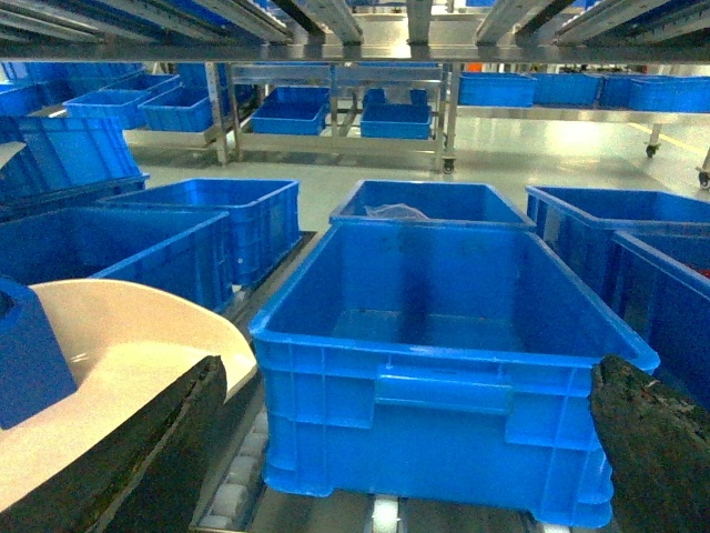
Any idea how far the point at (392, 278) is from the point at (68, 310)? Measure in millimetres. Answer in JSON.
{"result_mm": 507}
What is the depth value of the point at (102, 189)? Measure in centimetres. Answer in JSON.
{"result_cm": 105}
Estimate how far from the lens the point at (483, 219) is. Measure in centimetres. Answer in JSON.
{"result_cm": 109}
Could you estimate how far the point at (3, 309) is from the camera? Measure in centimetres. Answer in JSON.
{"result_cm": 31}
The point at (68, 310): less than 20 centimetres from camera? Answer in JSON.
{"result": false}
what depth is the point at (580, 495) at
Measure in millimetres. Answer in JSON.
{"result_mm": 363}
